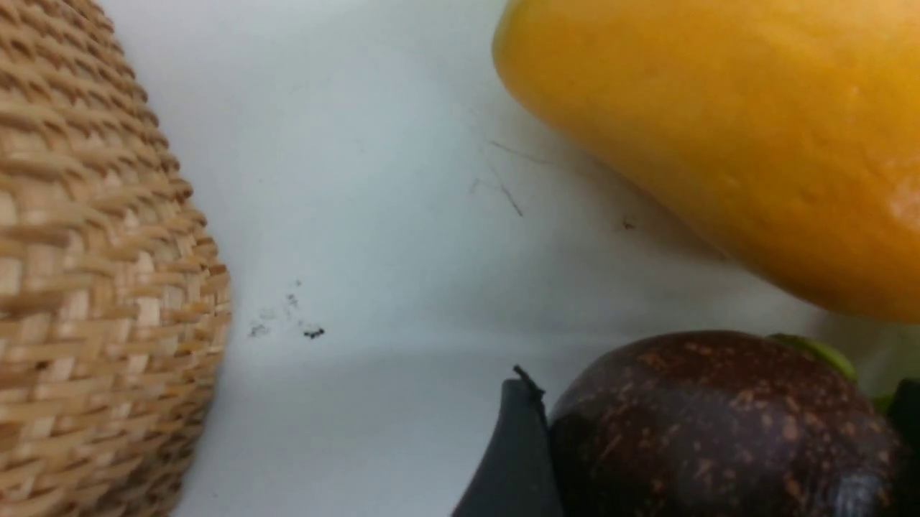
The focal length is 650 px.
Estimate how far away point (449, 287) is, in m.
0.155
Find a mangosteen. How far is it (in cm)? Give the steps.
Pixel: (719, 422)
Opposite edges: (551, 424), (890, 424)
Span in pixels = 890 − 551 = 339 px
Real span ≈ 4.8 cm
Distance from the camera = focal length × real span ÷ span in pixels = 650 × 4.8 ÷ 339 = 9.2 cm
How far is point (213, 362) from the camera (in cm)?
14.1
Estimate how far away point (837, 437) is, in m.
0.087
